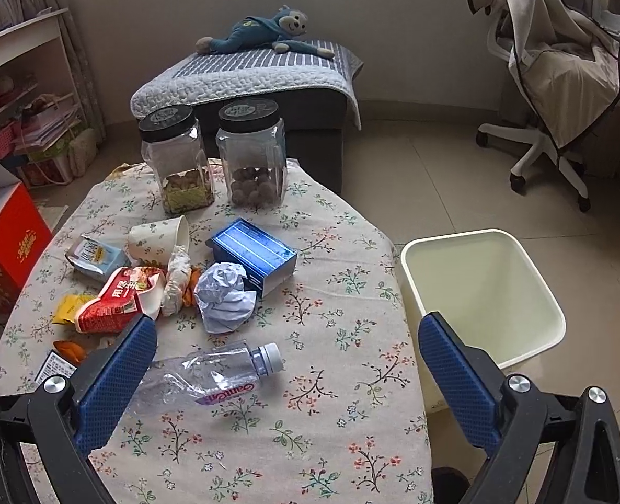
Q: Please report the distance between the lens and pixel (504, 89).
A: 1.164 m
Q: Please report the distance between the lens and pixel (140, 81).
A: 1.135 m
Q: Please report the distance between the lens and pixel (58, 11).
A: 0.692 m
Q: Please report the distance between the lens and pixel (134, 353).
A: 0.091 m
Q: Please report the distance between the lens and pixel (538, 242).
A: 0.802 m
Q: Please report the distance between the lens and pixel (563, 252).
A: 0.769 m
